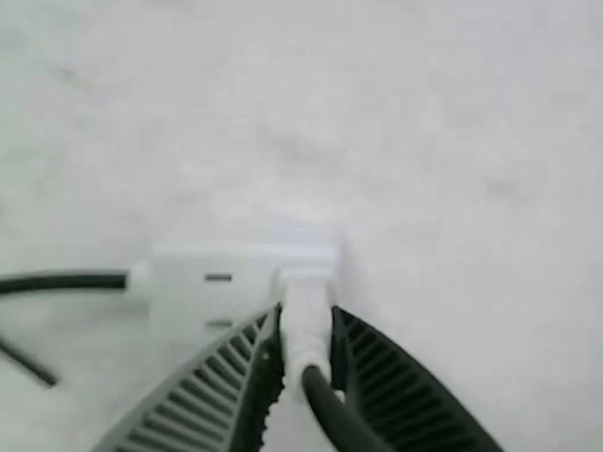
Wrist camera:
<question>At what distance from the camera does the white two-prong plug at column 304, row 336 appear (metres)? Reply in plain English.</question>
<answer>Looking through the camera, the white two-prong plug at column 304, row 336 is about 0.117 metres away.</answer>
<question>What depth does the camera see point column 528, row 334 at (metres)? Reply in plain English.</question>
<answer>The range from the camera to point column 528, row 334 is 0.149 metres.</answer>
<question>I'm trying to figure out how much farther back point column 6, row 346 is than the white outlet socket at column 214, row 289. Any idea (metres)? Reply in plain English.</question>
<answer>Along the optical axis, point column 6, row 346 is offset behind the white outlet socket at column 214, row 289 by 0.036 metres.</answer>
<question>How far is the white two-prong plug at column 304, row 336 from the white outlet socket at column 214, row 289 (metres)? Reply in plain English.</question>
<answer>Measured point to point, the white two-prong plug at column 304, row 336 and the white outlet socket at column 214, row 289 are 0.043 metres apart.</answer>
<question>Tell me how far into the scene point column 540, row 110 sits, measured from the camera. (in metres) Reply in plain English.</question>
<answer>In camera coordinates, point column 540, row 110 has a depth of 0.136 metres.</answer>
<question>How far is point column 382, row 408 from where the picture was taken (metres)? Reply in plain English.</question>
<answer>The z-distance from the camera to point column 382, row 408 is 0.097 metres.</answer>
